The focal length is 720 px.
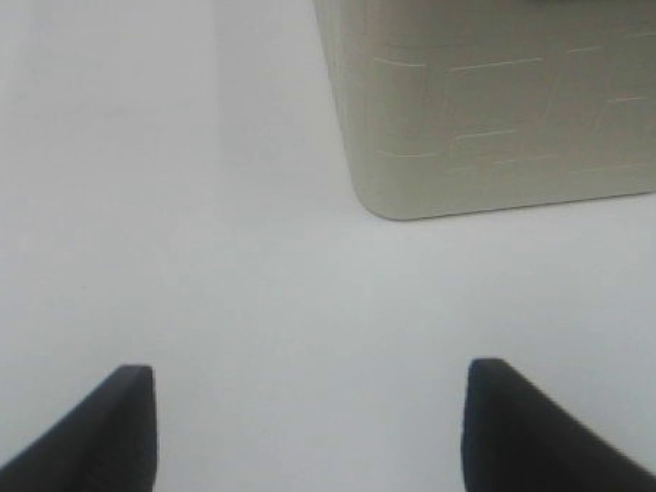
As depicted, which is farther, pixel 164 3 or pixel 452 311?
pixel 164 3

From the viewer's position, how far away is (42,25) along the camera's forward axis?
1.967 feet

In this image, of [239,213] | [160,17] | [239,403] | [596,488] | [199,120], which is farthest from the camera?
[160,17]

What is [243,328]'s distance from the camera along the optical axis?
16.11 inches

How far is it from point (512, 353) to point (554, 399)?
3.2 centimetres

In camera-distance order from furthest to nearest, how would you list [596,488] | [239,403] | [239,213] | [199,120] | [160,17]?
[160,17], [199,120], [239,213], [239,403], [596,488]

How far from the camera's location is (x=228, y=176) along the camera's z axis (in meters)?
0.485

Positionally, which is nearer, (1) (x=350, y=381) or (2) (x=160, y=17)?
(1) (x=350, y=381)

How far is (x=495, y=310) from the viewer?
414 millimetres

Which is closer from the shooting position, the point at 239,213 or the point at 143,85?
the point at 239,213

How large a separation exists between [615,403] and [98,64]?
0.440 meters

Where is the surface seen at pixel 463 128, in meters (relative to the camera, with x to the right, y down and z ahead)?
(0.073, -0.063, 0.387)

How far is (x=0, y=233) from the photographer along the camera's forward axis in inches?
17.99

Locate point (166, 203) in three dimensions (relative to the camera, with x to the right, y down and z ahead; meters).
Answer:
(-0.107, -0.028, 0.471)

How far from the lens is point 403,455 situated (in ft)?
1.187

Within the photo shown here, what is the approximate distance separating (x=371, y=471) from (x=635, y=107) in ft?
0.767

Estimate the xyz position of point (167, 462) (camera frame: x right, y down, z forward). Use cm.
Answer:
(-8.0, 10.8, 36.1)

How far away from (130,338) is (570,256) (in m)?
0.262

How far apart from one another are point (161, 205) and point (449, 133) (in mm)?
196

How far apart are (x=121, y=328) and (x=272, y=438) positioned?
111 mm

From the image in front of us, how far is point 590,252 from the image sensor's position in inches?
17.25

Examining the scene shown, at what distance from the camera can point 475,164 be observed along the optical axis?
41.3 centimetres

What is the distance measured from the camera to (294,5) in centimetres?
61.0
